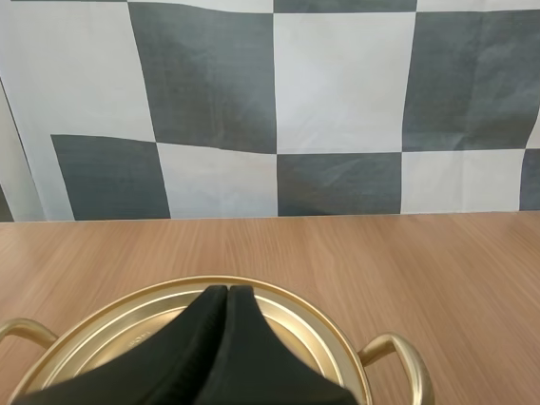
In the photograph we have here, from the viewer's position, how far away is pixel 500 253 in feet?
1.296

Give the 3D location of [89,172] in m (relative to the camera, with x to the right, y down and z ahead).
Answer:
(-0.245, -0.041, 0.501)

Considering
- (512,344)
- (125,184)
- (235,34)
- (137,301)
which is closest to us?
(137,301)

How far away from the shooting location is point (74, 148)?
1.611ft

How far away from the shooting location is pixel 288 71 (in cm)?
42.8

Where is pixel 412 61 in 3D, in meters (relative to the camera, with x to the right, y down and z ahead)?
(0.163, -0.162, 0.424)

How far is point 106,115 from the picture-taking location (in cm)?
46.0

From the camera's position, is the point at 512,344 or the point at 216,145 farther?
the point at 216,145

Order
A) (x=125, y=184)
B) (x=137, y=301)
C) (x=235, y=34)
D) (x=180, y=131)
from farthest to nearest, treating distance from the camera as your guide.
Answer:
(x=125, y=184)
(x=180, y=131)
(x=235, y=34)
(x=137, y=301)

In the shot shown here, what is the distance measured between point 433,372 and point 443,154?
28.3 centimetres

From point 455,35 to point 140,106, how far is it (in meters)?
0.374

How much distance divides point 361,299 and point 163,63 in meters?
0.335

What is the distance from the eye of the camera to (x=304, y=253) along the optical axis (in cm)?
39.7

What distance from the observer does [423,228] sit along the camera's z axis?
44.1 centimetres

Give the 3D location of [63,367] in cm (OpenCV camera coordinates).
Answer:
(-11.1, 8.9, 19.6)

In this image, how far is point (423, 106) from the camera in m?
0.440

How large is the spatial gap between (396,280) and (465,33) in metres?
0.289

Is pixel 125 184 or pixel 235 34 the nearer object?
pixel 235 34

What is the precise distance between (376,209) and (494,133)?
0.557 feet

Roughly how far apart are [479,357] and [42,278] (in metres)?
0.397

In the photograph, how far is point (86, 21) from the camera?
0.418 m

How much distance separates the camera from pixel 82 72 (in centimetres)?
44.3
